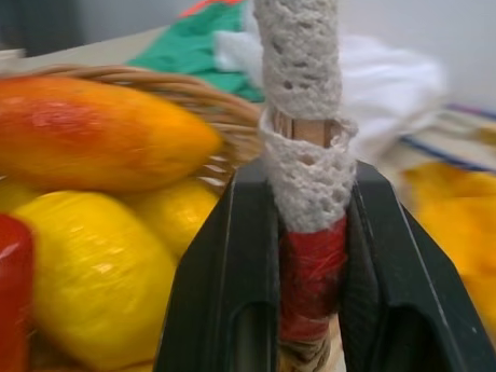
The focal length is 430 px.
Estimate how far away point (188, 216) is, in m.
0.199
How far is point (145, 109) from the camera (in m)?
0.189
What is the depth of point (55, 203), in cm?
16.2
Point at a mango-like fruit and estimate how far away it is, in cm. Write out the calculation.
Location: (54, 134)
Opposite edges: (83, 189), (86, 81)
Size in pixels = √((86 - 83)² + (189 - 81)²) = 108 px
True size ≈ 4.7 cm
Distance = focal length · true size / size in pixels = 430 · 4.7 / 108 = 18.7 cm
